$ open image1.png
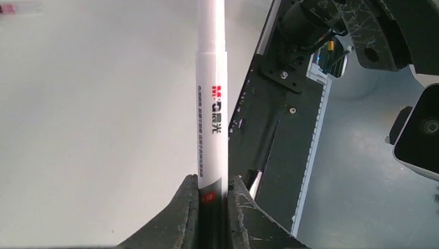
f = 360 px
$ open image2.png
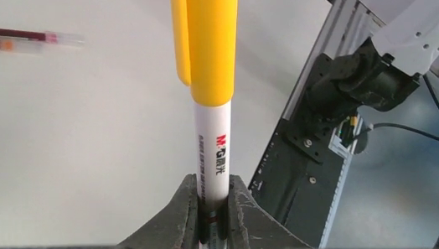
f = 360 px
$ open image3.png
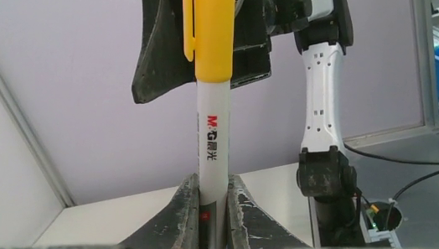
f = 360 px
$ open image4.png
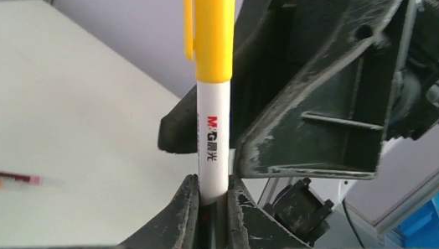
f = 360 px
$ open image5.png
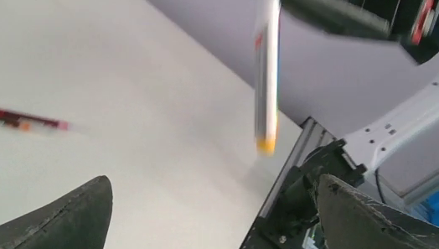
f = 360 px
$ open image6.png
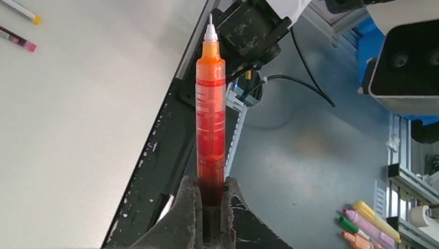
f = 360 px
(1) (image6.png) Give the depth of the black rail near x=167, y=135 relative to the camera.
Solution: ~49.6 cm
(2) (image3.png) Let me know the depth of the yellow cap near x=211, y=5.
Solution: ~9.5 cm
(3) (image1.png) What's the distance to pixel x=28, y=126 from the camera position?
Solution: ~38.5 cm
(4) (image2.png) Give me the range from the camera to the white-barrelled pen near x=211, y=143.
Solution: ~9.7 cm
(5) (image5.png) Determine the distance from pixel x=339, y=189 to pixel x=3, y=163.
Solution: ~41.2 cm
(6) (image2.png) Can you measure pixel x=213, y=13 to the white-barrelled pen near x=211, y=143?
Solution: ~3.7 cm
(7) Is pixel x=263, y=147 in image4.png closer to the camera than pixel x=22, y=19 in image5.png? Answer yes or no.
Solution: yes
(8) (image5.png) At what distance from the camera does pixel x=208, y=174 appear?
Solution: ~57.4 cm
